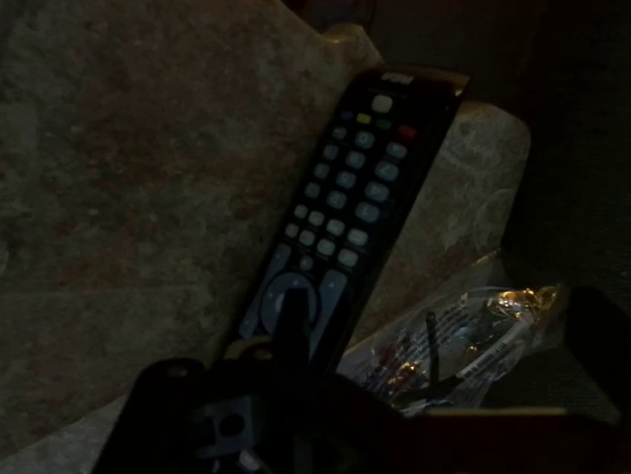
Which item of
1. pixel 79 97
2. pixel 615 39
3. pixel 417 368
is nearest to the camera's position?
pixel 79 97

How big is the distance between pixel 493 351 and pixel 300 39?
0.613 feet

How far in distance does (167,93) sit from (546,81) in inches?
10.73

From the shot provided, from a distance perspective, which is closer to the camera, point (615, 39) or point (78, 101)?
point (78, 101)

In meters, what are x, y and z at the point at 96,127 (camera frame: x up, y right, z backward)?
(0.033, -0.065, -0.150)

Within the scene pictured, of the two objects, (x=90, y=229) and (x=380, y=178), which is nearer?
(x=90, y=229)

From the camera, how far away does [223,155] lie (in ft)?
0.58

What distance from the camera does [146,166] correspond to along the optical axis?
163 mm

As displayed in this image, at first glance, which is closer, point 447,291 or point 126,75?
point 126,75

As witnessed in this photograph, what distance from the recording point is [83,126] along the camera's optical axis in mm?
147

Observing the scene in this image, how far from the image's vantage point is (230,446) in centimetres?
11.7

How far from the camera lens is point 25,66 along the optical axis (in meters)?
0.14

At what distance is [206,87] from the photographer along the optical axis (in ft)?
0.55

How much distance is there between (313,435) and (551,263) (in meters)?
0.27

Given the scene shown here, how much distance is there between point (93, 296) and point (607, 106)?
0.30m

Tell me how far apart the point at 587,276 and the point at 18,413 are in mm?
300

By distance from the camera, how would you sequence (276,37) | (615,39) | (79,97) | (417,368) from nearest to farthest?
(79,97)
(276,37)
(417,368)
(615,39)

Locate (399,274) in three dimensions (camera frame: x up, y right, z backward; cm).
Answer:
(-2.2, 4.8, -27.0)

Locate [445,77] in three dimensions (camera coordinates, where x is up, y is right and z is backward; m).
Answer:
(0.060, 0.049, -0.180)

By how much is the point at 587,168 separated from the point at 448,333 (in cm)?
14.1

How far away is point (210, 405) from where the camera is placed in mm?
109

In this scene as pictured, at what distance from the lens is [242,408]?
0.372 ft

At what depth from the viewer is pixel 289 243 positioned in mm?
197
